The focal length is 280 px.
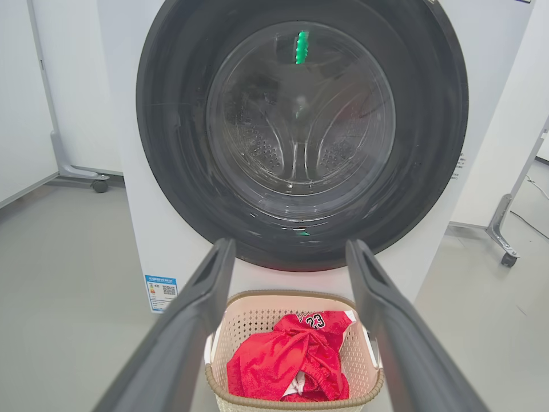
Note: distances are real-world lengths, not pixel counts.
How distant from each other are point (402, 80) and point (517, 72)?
2.530 feet

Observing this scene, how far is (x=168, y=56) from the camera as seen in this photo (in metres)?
0.39

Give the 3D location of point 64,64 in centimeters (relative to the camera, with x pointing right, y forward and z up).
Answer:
(-68.3, 94.8, 46.0)

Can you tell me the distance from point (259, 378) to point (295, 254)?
8.28 inches

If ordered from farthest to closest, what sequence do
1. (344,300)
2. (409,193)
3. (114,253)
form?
(114,253)
(344,300)
(409,193)

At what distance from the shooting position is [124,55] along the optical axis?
0.42 metres

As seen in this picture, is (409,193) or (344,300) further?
(344,300)

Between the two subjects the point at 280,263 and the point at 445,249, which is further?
the point at 445,249

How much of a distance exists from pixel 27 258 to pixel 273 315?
2.341ft

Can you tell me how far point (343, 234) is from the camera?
0.46 metres

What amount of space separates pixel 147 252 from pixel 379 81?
0.51 metres

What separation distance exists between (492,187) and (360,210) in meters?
0.88

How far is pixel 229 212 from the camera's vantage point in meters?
0.48

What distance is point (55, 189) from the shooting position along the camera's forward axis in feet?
3.75

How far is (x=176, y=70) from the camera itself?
402 millimetres

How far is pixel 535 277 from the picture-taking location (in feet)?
2.96

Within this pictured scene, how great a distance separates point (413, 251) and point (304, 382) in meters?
0.31

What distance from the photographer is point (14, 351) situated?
54.1 cm

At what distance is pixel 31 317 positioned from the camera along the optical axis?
61.4cm

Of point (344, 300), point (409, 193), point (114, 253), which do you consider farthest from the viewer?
point (114, 253)

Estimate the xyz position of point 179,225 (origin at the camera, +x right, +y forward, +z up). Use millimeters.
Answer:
(-171, 520, -37)

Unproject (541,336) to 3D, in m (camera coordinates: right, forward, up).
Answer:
(0.738, 0.663, -0.358)
